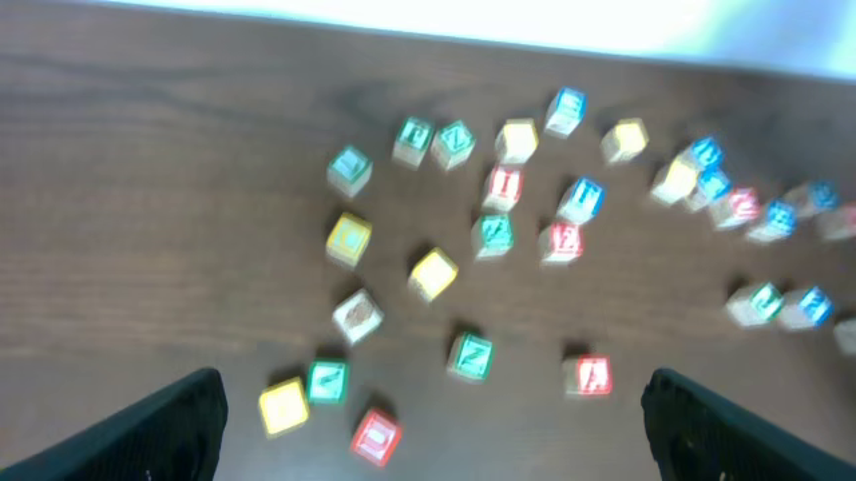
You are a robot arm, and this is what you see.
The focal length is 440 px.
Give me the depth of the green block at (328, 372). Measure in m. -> About 0.348 m
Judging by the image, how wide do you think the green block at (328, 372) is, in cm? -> About 3.0 cm
